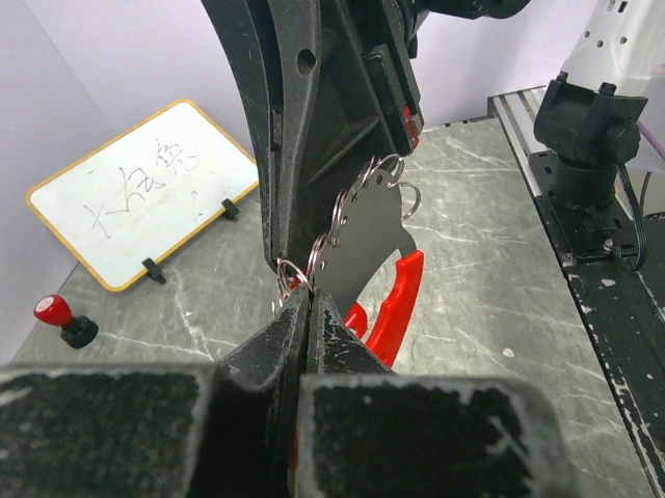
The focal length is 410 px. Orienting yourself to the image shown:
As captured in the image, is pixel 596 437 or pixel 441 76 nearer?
pixel 596 437

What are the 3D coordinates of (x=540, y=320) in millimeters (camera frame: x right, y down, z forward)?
(205, 67, 397)

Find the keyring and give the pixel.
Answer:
[364, 244]

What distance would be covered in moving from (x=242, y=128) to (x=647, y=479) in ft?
2.463

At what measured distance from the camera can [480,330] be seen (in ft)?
1.334

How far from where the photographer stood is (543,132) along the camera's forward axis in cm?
42.1

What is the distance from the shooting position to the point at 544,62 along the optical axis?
0.653 metres

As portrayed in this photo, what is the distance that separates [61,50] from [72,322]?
491 mm

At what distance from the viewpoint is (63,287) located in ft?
2.123

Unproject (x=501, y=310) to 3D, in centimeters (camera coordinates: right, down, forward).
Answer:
(17.4, 6.1, 41.5)

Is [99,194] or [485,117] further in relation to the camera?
[485,117]

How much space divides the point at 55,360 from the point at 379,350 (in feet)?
1.780

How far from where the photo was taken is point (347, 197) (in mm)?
176

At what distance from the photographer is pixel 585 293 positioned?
0.403 m

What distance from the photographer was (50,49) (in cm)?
68.5

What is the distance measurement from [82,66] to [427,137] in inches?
24.42

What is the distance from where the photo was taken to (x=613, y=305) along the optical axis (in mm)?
386

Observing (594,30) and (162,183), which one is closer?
(594,30)
